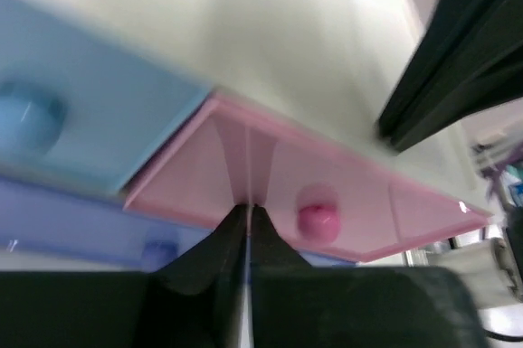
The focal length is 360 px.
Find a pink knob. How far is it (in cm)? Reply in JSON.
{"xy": [318, 221], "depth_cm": 14.9}
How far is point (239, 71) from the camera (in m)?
0.100
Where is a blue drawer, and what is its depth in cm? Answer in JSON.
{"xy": [124, 103], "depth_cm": 9.5}
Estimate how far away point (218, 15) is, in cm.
10.8
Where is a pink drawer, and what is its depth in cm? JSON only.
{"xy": [234, 155], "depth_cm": 11.2}
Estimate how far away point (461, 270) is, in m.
0.362
